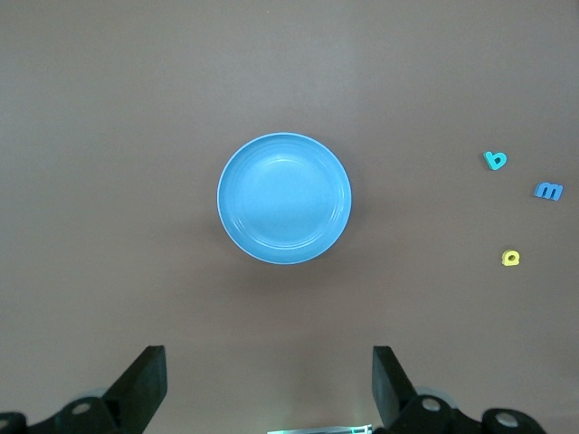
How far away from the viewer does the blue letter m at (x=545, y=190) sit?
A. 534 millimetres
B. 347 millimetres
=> A. 534 millimetres
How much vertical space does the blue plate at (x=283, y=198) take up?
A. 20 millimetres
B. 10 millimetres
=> A. 20 millimetres
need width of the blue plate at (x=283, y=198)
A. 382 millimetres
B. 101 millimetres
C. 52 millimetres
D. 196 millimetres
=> D. 196 millimetres
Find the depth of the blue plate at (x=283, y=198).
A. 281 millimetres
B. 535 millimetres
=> B. 535 millimetres
